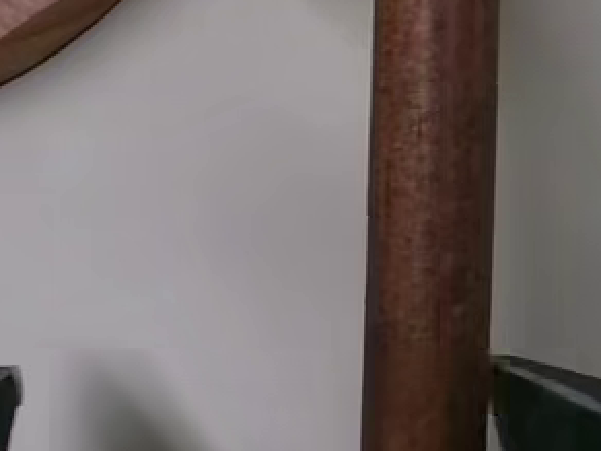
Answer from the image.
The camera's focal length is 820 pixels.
Question: What's the distance to the pole at (429, 233) from the camera position? I need it in cm. Just the number.
Answer: 8.4

Question: Need the farther of point (457, 198) and point (157, 139) from the camera.
Answer: point (157, 139)

Question: what is distance of point (213, 285) to the camera
I need it in cm. Just the number.
Answer: 12.1

Question: How far from the pole at (429, 233) is point (206, 328)? I need it in cm. Just the number.
Answer: 4.7

Question: Give me the range from the camera to point (165, 182). I need it in cm. Just the number.
Answer: 12.6

Question: Relative to the camera, is point (206, 328) nearer than point (455, 9)? Answer yes or no.
Answer: No.

